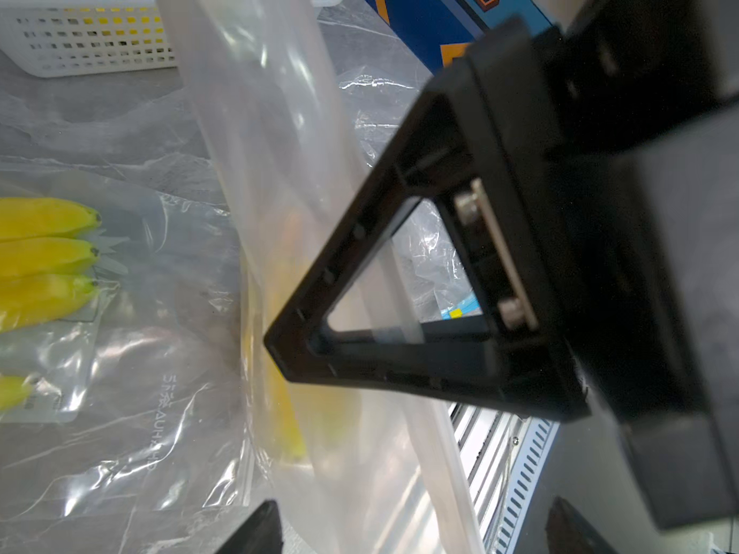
Tell the distance of the fingers tips to the yellow banana near [12, 297]. I need it in cm. Round it. Number only.
35
